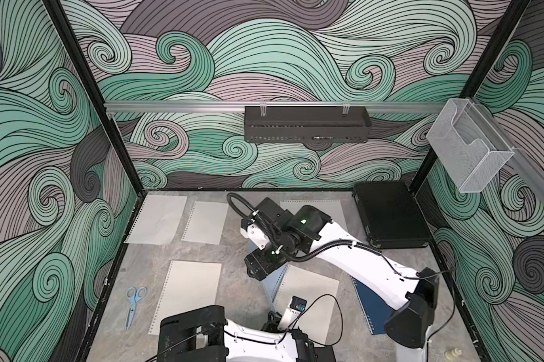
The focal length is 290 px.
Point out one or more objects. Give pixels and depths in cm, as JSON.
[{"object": "torn lined paper page", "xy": [158, 220], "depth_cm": 112.8}, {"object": "small yellowish object", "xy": [450, 355], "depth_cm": 78.9}]
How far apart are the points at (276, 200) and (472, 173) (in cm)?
66.7
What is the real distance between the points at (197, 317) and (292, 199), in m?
0.798
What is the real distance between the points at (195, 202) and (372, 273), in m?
0.860
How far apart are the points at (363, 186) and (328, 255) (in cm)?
82.6
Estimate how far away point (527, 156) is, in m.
0.734
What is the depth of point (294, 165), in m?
1.192
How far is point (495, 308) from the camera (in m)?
0.847
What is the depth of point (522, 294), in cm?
75.7
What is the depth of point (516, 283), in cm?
78.0
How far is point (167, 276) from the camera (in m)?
0.967
